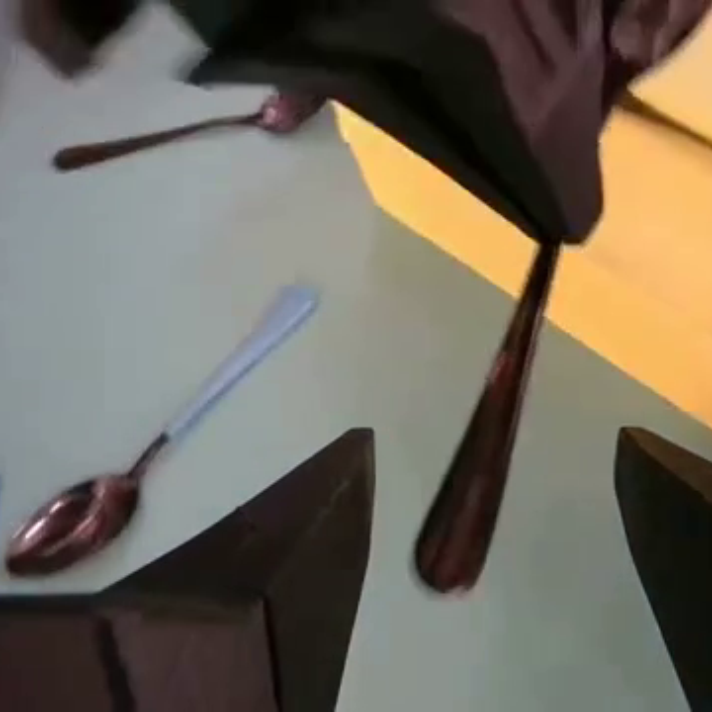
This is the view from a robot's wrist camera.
The thin dark-handled metal spoon at (x=489, y=436) sideways from the fingers: how far?
left: 0.3 centimeters
What is the forward (approach-axis) distance from the jaw tips to the thin dark-handled metal spoon at (x=489, y=436)?
about 1.6 centimeters
